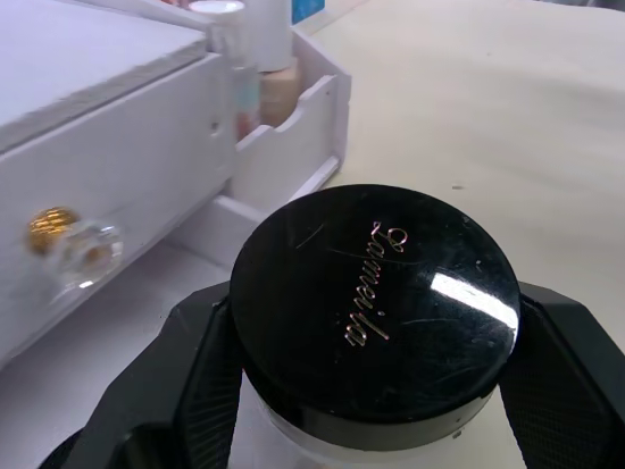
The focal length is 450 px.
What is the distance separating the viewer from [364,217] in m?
0.089

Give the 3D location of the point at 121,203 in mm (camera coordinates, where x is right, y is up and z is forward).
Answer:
(-57, 9, 134)

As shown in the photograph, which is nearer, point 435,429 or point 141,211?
point 435,429

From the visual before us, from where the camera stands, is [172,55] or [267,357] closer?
[267,357]

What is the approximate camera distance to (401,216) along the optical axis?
89 millimetres

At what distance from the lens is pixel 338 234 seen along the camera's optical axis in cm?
8.7

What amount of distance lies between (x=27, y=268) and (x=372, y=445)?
0.315 feet

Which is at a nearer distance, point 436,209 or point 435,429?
point 435,429

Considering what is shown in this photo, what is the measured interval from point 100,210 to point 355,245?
82 millimetres

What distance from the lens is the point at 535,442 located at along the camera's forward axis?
0.073 m

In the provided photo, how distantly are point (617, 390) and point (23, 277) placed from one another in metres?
0.127

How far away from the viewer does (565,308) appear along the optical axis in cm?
7.5

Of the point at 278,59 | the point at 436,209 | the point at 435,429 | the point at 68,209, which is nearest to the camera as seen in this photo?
the point at 435,429

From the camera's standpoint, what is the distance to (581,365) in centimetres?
6.3

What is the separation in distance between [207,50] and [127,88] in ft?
0.130

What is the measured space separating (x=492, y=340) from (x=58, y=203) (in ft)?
0.354

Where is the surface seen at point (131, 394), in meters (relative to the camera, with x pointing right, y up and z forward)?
(-0.025, -0.022, 0.061)

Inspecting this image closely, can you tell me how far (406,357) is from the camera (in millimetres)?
69

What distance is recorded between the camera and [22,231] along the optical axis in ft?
0.361

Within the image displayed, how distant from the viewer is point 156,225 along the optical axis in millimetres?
151

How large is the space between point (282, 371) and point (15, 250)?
3.19 inches

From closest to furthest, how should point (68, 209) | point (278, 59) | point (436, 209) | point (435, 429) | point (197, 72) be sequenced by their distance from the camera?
1. point (435, 429)
2. point (436, 209)
3. point (68, 209)
4. point (197, 72)
5. point (278, 59)

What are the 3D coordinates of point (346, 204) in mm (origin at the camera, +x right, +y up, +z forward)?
(7, 6, 91)
